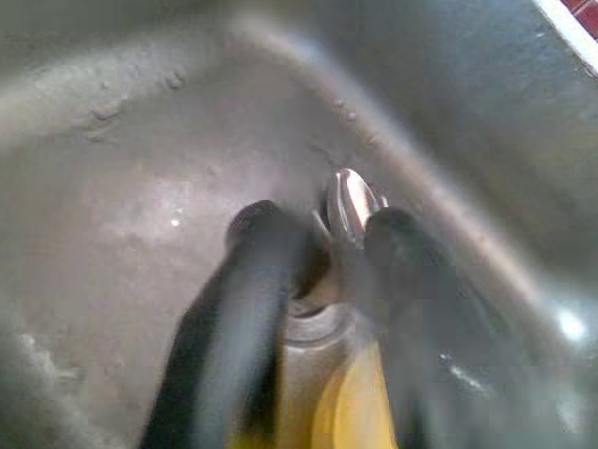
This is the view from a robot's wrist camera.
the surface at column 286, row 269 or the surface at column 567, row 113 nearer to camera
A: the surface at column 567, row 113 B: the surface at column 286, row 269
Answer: B
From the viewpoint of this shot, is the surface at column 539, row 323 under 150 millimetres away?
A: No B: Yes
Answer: A
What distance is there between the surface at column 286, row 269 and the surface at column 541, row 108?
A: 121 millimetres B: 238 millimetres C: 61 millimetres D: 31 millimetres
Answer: B
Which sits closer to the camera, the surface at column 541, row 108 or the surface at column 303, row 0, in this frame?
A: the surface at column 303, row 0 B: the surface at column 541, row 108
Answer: B
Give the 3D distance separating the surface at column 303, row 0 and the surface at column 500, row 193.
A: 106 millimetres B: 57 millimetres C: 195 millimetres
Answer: C
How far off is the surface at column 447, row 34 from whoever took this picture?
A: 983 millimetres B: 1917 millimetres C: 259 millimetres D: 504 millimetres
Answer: C
